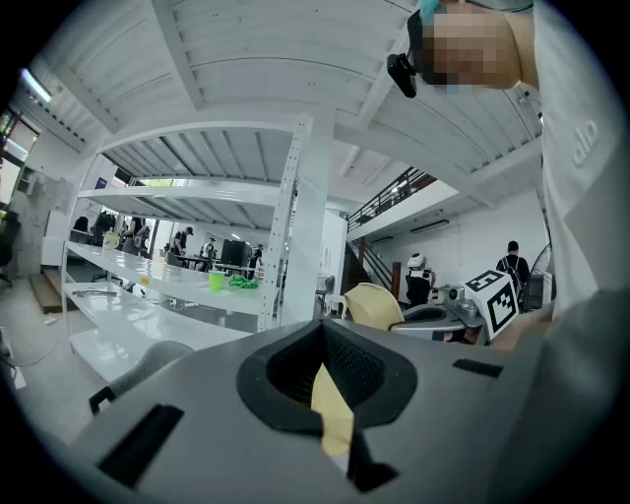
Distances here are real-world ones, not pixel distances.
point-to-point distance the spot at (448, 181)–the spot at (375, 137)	57.2 inches.
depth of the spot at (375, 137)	55.3 inches.
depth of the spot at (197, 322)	36.0 inches.
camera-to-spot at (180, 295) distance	18.0 inches.
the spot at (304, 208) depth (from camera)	42.1 inches.
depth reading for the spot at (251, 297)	21.9 inches.
